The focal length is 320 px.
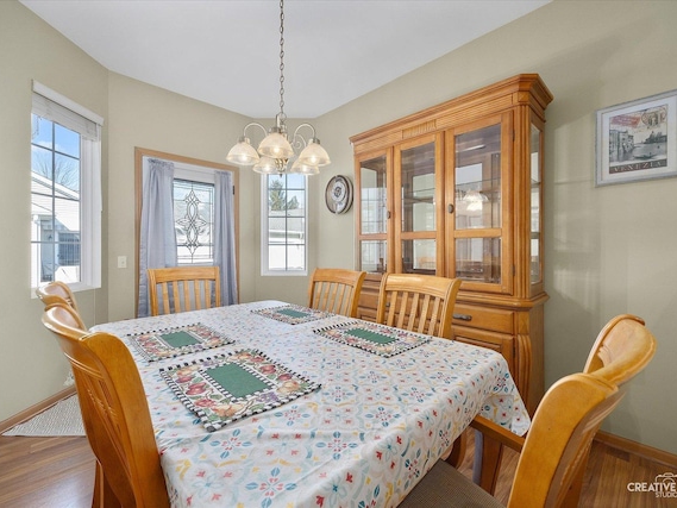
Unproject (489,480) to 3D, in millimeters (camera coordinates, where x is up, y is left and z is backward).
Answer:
(-717, -479, -1007)

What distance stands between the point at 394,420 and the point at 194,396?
485 mm

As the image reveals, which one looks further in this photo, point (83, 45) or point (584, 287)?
point (83, 45)

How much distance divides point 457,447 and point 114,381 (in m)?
1.14

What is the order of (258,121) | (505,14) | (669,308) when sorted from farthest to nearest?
(258,121), (505,14), (669,308)

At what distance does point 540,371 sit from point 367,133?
6.71 feet

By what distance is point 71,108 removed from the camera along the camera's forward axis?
2.37m

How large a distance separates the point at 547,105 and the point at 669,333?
143 centimetres

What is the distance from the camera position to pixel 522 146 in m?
1.73

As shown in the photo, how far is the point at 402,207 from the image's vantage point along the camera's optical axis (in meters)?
2.34

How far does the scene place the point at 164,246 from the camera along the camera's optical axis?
3099 millimetres

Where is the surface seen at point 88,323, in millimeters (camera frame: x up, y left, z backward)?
(-563, 2040, -2600)

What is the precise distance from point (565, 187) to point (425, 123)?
3.12 feet

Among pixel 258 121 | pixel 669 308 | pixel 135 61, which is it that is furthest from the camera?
pixel 258 121

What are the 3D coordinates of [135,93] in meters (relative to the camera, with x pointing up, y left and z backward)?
(1.45, 1.84, -2.88)

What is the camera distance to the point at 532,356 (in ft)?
5.77

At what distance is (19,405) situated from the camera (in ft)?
6.64

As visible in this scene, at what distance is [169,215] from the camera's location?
10.3 feet

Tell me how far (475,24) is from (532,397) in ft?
7.92

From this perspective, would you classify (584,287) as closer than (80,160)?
Yes

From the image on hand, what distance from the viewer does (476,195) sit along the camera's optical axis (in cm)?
195

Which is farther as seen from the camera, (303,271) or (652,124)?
(303,271)

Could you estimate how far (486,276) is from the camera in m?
1.90
